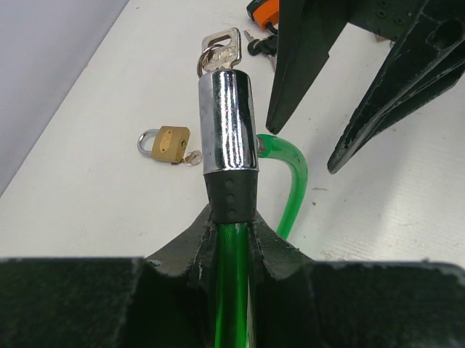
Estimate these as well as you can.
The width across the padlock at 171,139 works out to 1.9 inches.
